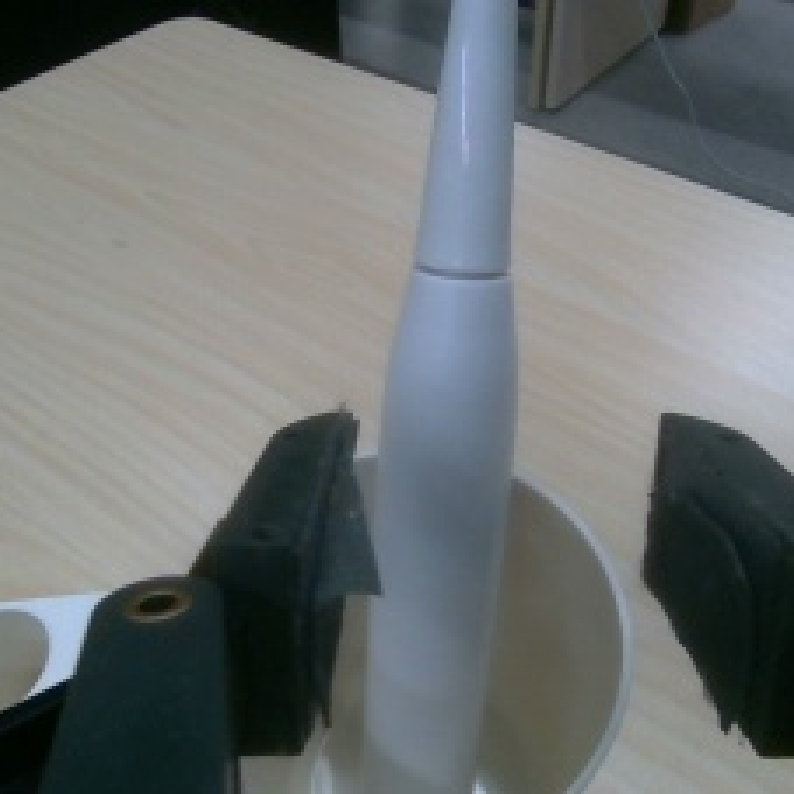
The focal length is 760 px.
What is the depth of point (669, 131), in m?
1.912
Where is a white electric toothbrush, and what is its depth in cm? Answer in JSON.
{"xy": [445, 445], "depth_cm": 12.5}
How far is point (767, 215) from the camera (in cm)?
38.7
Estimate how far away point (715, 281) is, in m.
0.350
